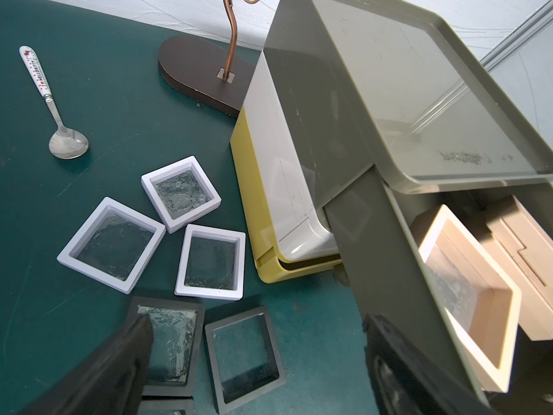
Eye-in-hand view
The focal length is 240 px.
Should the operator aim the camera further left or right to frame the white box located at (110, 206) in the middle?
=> left
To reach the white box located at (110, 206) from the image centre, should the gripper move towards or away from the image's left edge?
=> towards
